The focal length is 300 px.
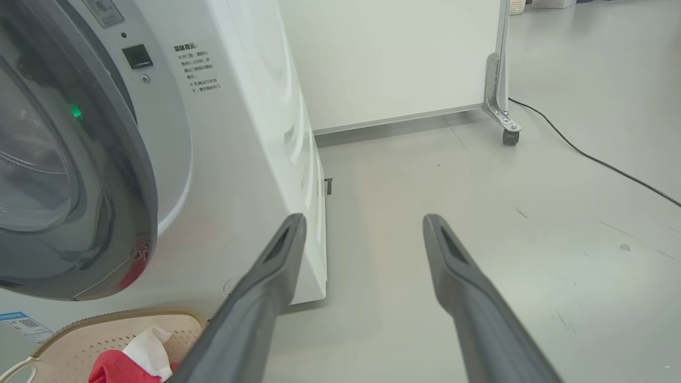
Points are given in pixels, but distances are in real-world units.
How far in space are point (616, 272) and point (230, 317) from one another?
0.68 m

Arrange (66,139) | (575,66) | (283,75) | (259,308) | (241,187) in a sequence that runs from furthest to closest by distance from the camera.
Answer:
(575,66), (283,75), (241,187), (66,139), (259,308)

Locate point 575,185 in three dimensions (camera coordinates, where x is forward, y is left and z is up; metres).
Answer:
(0.693, -0.569, 0.017)

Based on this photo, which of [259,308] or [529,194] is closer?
[259,308]

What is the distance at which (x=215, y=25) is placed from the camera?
29.4cm

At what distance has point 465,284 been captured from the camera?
0.08 m

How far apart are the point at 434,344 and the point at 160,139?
49.2cm

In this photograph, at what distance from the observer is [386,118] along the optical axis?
1015mm

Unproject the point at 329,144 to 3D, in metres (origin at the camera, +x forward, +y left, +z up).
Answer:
(1.144, 0.040, 0.175)

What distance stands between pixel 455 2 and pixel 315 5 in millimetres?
385

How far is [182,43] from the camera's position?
0.30 metres

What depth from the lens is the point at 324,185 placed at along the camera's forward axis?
0.88 metres

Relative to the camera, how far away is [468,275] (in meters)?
0.08

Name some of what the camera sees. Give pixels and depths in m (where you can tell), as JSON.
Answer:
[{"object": "basket", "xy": [84, 341], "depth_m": 0.450}, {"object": "white wheeled partition", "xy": [389, 49], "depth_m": 0.905}, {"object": "black cable", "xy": [634, 178]}, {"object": "door", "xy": [35, 178], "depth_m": 0.397}, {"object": "white washing machine", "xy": [249, 128], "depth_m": 0.348}]

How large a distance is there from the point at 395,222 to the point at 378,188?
6.22 inches

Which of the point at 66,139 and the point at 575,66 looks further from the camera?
the point at 575,66

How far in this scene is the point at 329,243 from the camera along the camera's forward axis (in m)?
0.70

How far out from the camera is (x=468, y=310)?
6.9cm
